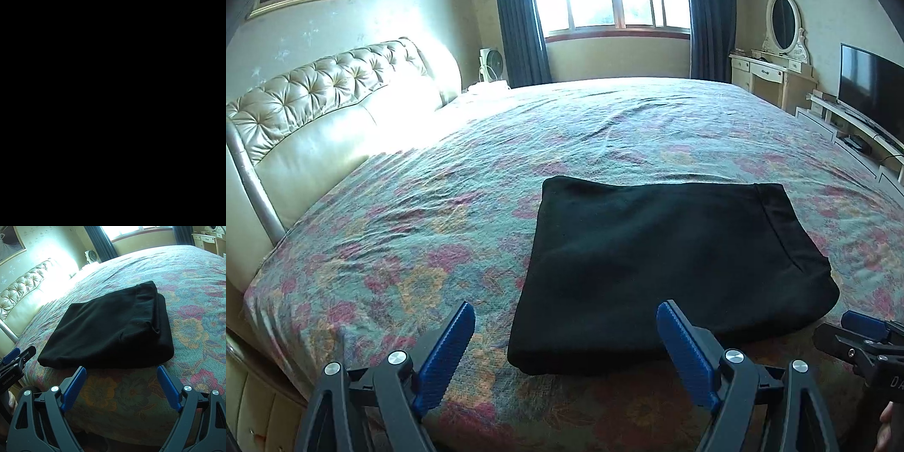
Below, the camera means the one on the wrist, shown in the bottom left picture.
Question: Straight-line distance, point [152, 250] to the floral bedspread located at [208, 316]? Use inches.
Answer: 49.4

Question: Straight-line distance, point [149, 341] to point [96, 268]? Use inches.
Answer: 50.3

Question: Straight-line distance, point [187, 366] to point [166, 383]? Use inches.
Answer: 3.1

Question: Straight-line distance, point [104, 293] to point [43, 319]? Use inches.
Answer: 21.9

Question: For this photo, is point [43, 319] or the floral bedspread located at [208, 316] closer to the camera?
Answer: floral bedspread located at [208, 316]

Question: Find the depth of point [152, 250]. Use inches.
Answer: 34.3

